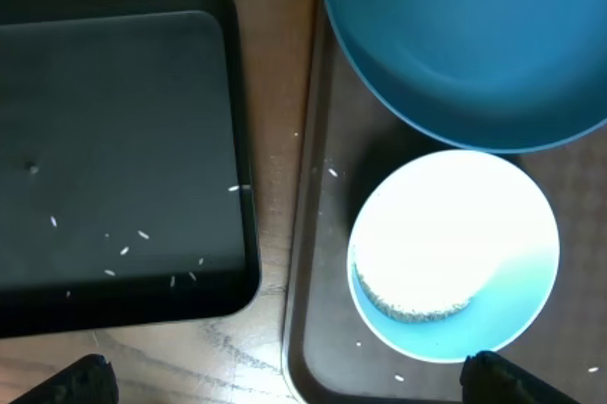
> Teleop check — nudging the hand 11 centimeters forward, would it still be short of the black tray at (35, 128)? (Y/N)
Y.
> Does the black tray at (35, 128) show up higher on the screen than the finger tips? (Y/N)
Y.
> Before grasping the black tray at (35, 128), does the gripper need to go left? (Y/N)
Y.
